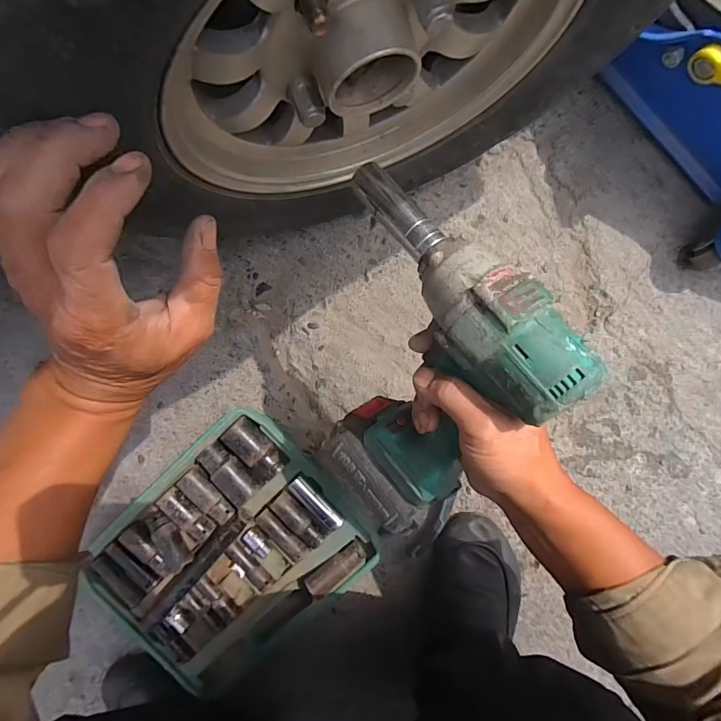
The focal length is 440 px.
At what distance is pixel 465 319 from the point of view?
259mm

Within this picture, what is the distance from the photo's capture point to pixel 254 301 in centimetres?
54.7

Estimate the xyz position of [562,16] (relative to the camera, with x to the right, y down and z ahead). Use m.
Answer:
(0.130, -0.222, 0.284)

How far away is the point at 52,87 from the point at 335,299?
0.381m

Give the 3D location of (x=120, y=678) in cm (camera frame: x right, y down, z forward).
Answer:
(-31.3, 41.6, 57.5)

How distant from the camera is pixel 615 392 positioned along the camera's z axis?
0.522 metres

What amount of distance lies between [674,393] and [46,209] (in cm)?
61.0

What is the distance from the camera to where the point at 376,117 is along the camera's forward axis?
387 millimetres

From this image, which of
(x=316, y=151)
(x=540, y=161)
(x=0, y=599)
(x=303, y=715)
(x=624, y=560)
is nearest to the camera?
(x=0, y=599)

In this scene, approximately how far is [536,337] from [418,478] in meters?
0.164

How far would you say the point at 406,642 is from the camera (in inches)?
21.81

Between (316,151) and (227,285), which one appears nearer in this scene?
(316,151)

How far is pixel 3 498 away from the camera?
228 mm

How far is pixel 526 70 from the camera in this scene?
0.331m

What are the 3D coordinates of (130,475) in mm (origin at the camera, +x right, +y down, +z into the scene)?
(-299, 149, 570)

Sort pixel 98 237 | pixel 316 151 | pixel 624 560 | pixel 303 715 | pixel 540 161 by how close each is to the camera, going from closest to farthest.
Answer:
pixel 98 237
pixel 624 560
pixel 316 151
pixel 540 161
pixel 303 715

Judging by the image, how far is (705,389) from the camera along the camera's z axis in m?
0.514

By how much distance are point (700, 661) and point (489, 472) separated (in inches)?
7.06

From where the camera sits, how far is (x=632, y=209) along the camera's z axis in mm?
508

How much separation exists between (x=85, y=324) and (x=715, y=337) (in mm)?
617

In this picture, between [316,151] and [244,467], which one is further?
[244,467]

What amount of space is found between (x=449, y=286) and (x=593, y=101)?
1.316 ft

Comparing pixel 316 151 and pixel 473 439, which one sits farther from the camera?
pixel 316 151
